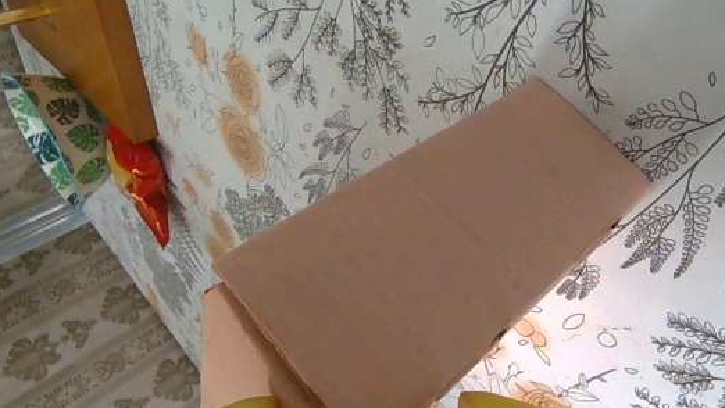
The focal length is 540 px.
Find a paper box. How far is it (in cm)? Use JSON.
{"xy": [364, 304], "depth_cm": 9.3}
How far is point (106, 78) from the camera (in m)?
0.354
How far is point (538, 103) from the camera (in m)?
0.136
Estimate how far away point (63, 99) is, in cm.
40.8
